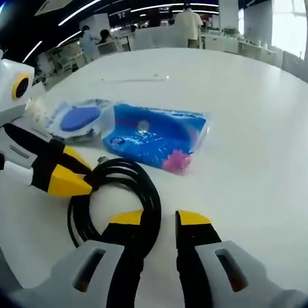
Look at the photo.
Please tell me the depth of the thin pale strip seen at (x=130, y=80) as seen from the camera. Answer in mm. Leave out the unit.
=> 349
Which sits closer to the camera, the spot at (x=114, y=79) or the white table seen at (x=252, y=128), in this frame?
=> white table seen at (x=252, y=128)
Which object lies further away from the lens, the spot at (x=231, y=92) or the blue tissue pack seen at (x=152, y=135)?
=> spot at (x=231, y=92)
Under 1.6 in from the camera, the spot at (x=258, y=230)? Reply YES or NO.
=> NO
